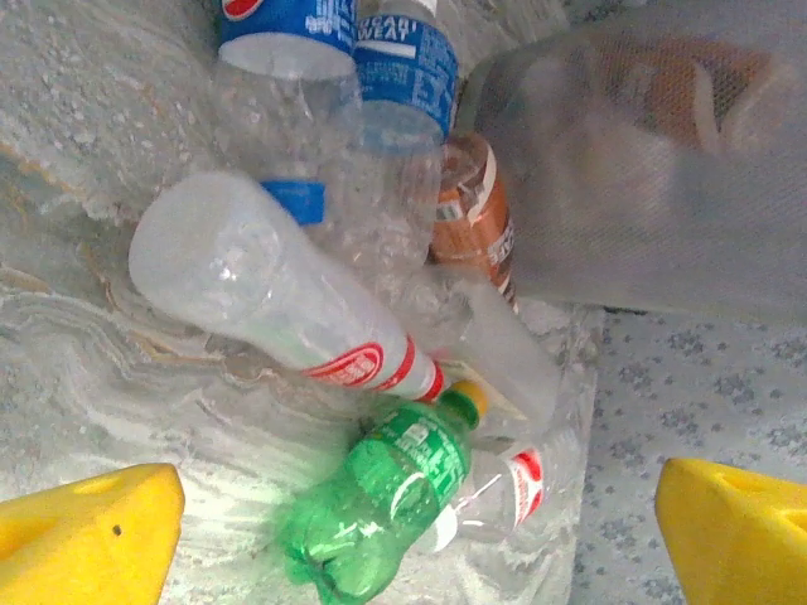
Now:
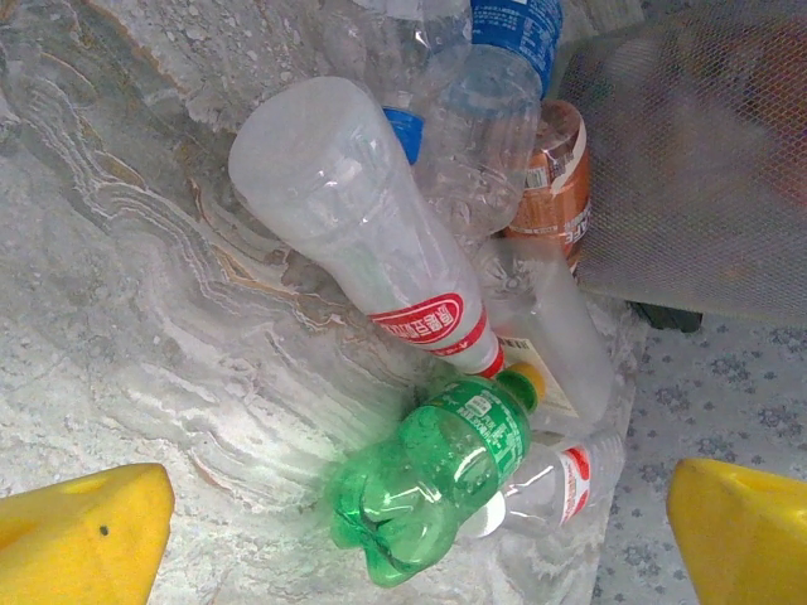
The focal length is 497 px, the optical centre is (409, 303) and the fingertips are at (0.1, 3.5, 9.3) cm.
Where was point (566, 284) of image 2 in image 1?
[495, 304]
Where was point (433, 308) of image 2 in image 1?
[352, 358]
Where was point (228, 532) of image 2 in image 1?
[180, 590]
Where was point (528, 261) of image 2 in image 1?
[455, 288]
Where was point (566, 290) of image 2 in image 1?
[495, 310]
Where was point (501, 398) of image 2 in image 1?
[438, 423]
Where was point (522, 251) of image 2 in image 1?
[450, 278]
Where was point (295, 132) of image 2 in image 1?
[186, 229]
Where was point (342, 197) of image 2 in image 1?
[236, 287]
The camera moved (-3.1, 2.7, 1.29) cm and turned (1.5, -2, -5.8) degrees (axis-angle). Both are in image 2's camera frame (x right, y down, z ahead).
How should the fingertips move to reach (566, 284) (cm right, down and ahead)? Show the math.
Match in image 1: (495, 304)
Lens distortion: small
Corrected for the turn = (495, 304) rotated by (-1.5, 2, 5.8) degrees = (512, 327)
Disparity in x = 512 - 566 = -54 px
Pixels from centre = 512 - 409 = 103 px
Depth = (focal length * move right - pixels from centre * move ahead) / disparity = (497 * (-3.1) - 103 * 1.29) / (-54) = (-1540.7 - 132.87) / (-54) = -1673.57 / (-54) = 31.0 cm
Right of the camera = (x - centre x) * depth / focal length = (566 - 409) * 31.0 / 497 = 9.8 cm
Down from the camera = (y - centre y) * depth / focal length = (284 - 303) * 31.0 / 497 = -1.2 cm
From the fingertips = (right, down, depth) - fingertips = (9.8, -1.2, 31.0) - (0.1, 3.5, 9.3) = (9.7, -4.7, 21.7) cm
Is that point where the fingertips would close? no
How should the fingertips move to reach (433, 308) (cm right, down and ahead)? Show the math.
Match in image 1: (352, 358)
Lens distortion: small
Corrected for the turn = (352, 358) rotated by (-1.5, 2, 5.8) degrees = (363, 366)
Disparity in x = 363 - 433 = -70 px
Pixels from centre = 363 - 409 = -46 px
Depth = (focal length * move right - pixels from centre * move ahead) / disparity = (497 * (-3.1) - (-46) * 1.29) / (-70) = (-1540.7 - (-59.34)) / (-70) = -1481.36 / (-70) = 21.2 cm
Right of the camera = (x - centre x) * depth / focal length = (433 - 409) * 21.2 / 497 = 1.0 cm
Down from the camera = (y - centre y) * depth / focal length = (308 - 303) * 21.2 / 497 = 0.2 cm
From the fingertips = (right, down, depth) - fingertips = (1.0, 0.2, 21.2) - (0.1, 3.5, 9.3) = (0.9, -3.3, 11.9) cm
Is that point where the fingertips would close? no
